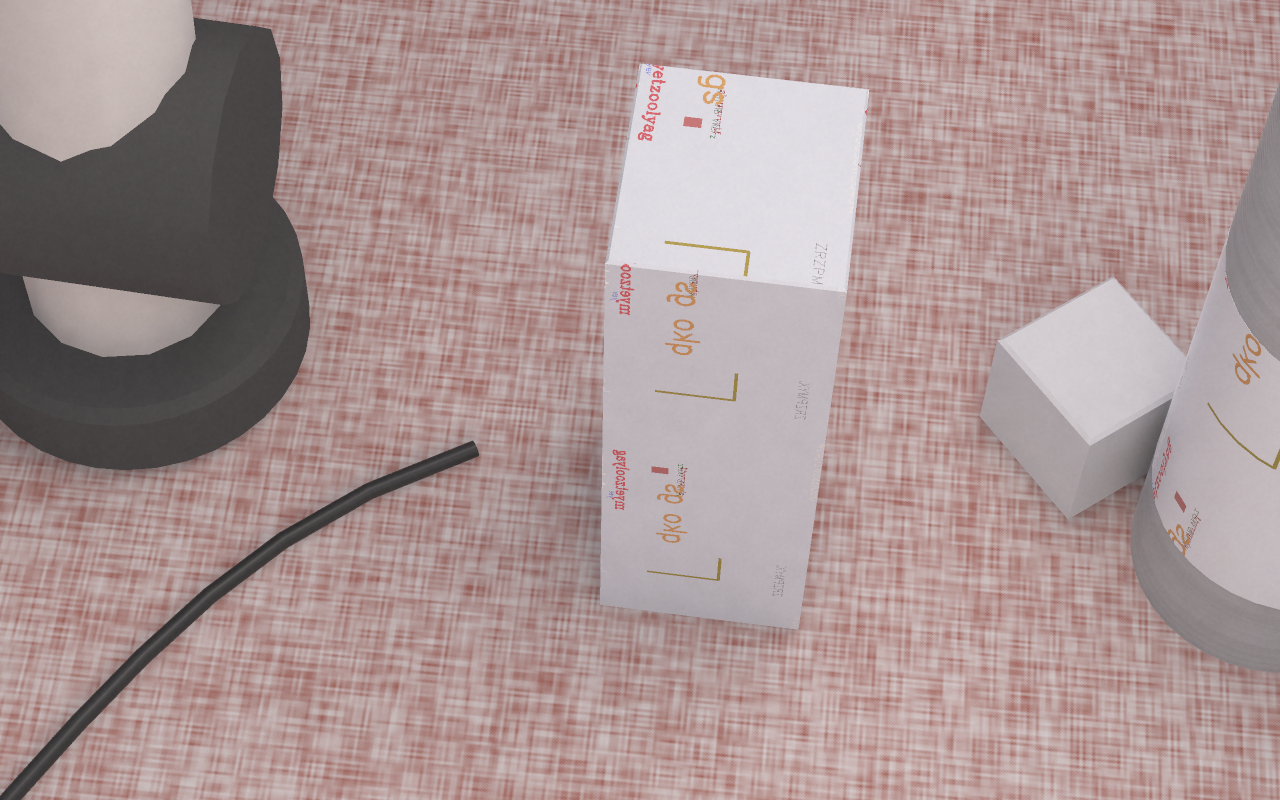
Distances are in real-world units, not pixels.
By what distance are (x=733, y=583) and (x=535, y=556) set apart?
0.072 m

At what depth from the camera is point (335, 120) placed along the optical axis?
0.977 m

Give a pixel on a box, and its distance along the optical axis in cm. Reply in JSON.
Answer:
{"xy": [723, 339], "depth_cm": 73.4}

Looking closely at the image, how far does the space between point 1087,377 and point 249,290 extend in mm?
277

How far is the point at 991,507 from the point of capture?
0.891m

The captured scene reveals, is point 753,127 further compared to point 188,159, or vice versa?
point 188,159

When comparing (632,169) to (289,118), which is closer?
(632,169)

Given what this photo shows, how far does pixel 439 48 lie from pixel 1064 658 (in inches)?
12.96

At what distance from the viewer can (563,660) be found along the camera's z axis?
33.73 inches

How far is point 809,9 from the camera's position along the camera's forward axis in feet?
3.316

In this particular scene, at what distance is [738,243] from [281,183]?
29.2 cm

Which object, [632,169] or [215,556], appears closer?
[632,169]

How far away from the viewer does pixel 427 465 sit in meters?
0.889

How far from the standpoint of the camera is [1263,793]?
2.742 ft

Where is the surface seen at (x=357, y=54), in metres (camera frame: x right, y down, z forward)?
(-0.105, -0.128, 0.994)

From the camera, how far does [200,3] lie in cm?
100.6

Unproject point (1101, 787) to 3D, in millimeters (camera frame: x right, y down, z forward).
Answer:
(144, 121, 836)

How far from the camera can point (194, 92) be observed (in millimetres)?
794
